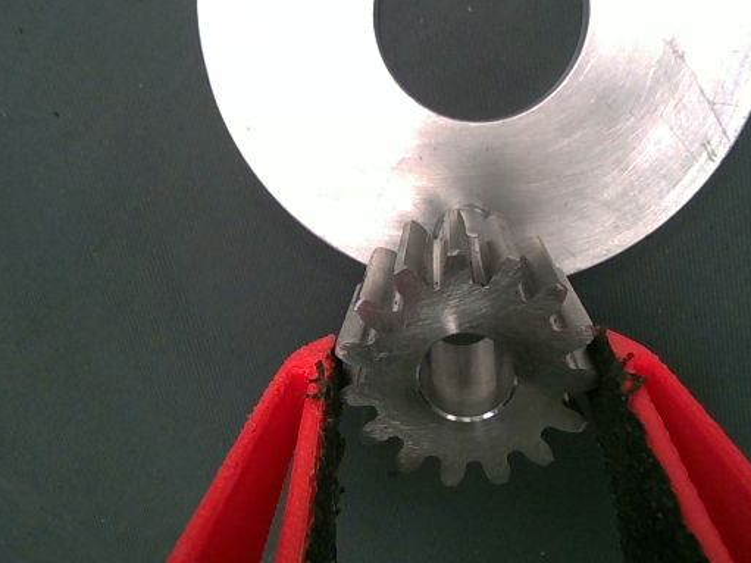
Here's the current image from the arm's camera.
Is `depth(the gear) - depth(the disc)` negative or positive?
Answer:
negative
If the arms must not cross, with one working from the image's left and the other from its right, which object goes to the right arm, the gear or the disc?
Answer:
the disc
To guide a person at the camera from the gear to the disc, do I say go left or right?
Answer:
right
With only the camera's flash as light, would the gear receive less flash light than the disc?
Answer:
no
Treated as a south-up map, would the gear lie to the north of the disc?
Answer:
yes
